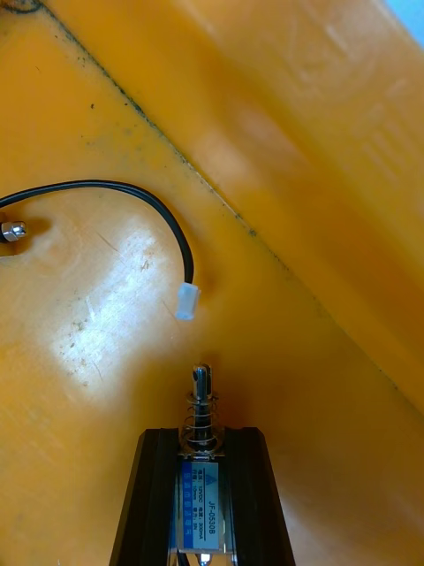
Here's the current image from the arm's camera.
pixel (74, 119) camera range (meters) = 0.101
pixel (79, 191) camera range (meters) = 0.104
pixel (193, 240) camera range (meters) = 0.104
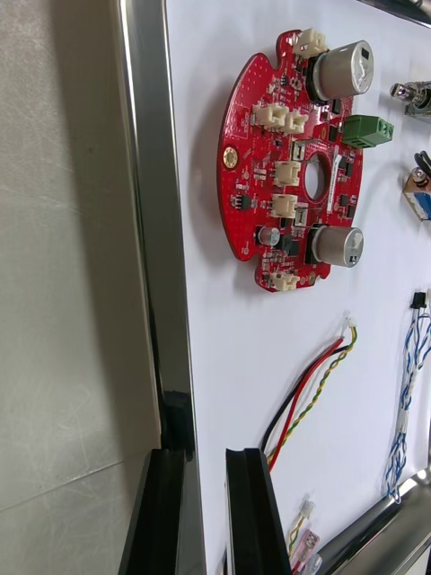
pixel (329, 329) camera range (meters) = 0.180
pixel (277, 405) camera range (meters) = 0.171
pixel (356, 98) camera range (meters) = 0.157
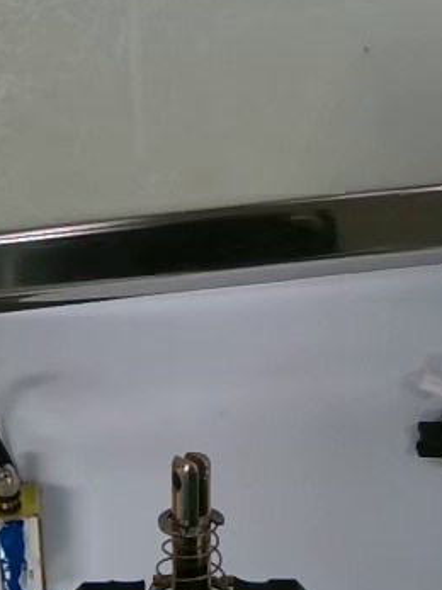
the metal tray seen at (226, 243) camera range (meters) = 0.126
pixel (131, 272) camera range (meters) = 0.126
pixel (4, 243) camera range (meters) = 0.123
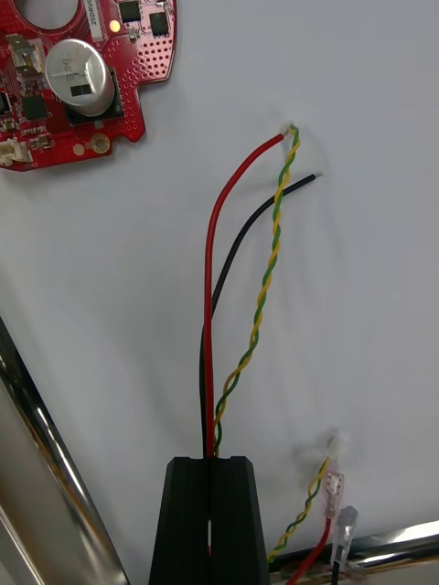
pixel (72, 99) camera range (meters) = 0.095
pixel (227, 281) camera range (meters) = 0.129
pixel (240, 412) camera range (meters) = 0.143
